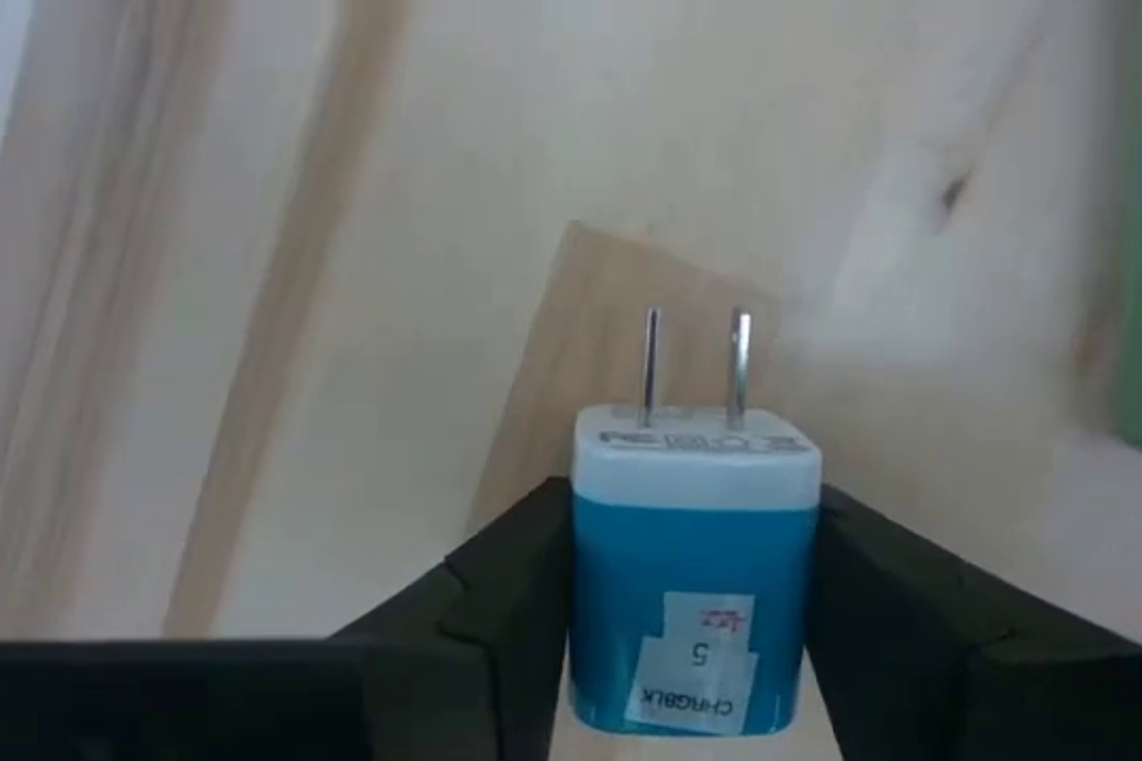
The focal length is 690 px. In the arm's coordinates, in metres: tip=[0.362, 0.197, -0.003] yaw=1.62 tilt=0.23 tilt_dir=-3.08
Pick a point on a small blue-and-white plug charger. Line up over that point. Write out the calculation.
Small blue-and-white plug charger: at (692, 569)
Spot straight below the gripper: (681, 500)
Error right in the picture ≈ 0.000 m
Error up in the picture ≈ -0.001 m
Picture right, in the arm's axes = (cos(yaw), sin(yaw)) = (cos(1.62), sin(1.62)) = (-0.049, 0.999)
Picture up, in the arm's axes = (-sin(yaw), cos(yaw)) = (-0.999, -0.049)
Move = error right * picture right + error up * picture up = 0.000 * (-0.049, 0.999) + (-0.001) * (-0.999, -0.049) = (0.001, 0.000) m
Target = tip + move = (0.362, 0.197) + (0.001, 0.000) = (0.363, 0.197) m
Length of the move = sqrt(0.001^2 + 0.000^2) = 0.001 m
Lined up already (within 0.02 m)? 0.001 < 0.02, so yes
